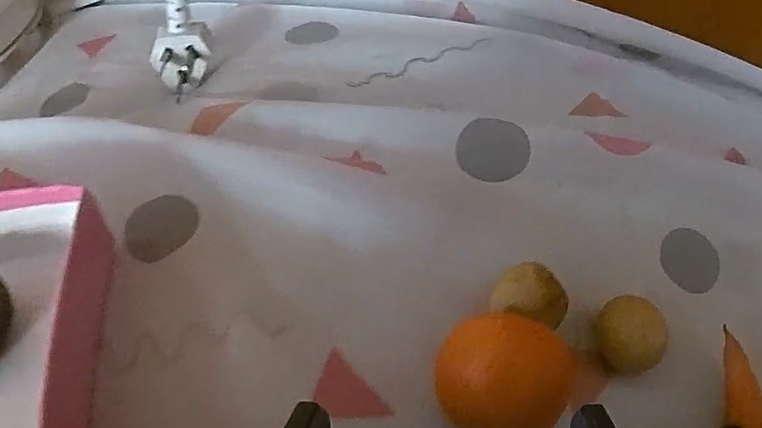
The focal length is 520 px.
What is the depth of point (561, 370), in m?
0.137
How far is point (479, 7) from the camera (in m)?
0.296
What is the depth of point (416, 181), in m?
0.198
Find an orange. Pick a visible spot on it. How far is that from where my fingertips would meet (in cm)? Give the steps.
Where the fingertips would meet: at (446, 408), depth: about 13.1 cm
Orange: at (501, 367), depth: about 13.0 cm
Forward = object depth - fingertip depth = 13.0 - 13.1 = -0.1 cm
Right of the fingertips: about 1.4 cm
Down from the fingertips: about -1.1 cm
Straight-line distance = sqrt(forward^2 + right^2 + down^2) = sqrt((-0.1)^2 + 1.4^2 + (-1.1)^2) = 1.8 cm
